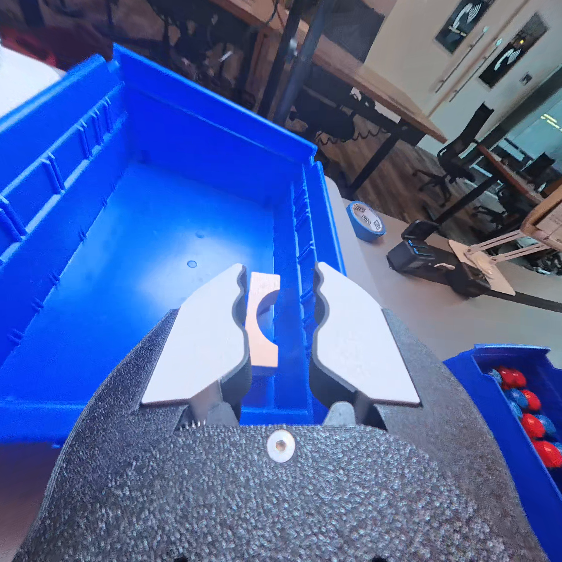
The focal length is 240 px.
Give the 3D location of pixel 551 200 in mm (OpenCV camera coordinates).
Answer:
(553, -165, 482)

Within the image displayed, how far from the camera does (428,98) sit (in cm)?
403.1

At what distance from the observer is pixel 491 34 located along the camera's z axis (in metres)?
3.46

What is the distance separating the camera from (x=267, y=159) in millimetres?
291

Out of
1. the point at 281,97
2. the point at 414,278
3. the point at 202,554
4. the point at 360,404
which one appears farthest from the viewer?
the point at 414,278

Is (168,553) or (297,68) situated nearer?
(168,553)

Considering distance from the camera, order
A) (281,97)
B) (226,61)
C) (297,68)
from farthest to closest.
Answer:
(226,61)
(281,97)
(297,68)

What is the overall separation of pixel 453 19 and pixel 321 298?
543.2 centimetres

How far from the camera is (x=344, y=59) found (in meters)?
1.45

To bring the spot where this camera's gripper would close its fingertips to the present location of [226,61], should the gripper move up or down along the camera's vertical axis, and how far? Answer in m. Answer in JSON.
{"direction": "up", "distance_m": 2.077}

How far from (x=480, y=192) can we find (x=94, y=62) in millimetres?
3280

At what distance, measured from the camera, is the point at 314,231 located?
231 mm

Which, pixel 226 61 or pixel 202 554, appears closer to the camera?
pixel 202 554

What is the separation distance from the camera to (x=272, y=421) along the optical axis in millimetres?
150

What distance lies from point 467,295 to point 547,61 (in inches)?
240.81

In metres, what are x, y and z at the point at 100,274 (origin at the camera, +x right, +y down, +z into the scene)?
(-0.153, -0.005, 0.200)

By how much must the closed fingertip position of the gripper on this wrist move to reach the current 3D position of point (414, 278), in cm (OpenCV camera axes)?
(28.3, 0.4, 35.6)

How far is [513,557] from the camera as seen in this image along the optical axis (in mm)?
38

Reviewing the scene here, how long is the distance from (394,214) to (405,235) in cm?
225.7

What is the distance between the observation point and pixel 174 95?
0.24m

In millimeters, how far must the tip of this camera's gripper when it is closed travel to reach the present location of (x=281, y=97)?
459

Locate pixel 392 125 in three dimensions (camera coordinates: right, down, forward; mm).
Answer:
(743, -1035, 1566)

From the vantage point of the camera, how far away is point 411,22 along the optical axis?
3266 millimetres

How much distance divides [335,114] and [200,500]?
2.12 m

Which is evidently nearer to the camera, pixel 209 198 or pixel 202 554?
pixel 202 554

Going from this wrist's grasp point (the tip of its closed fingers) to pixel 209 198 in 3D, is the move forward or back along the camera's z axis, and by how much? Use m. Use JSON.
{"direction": "forward", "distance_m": 0.162}

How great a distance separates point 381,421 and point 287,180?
309mm
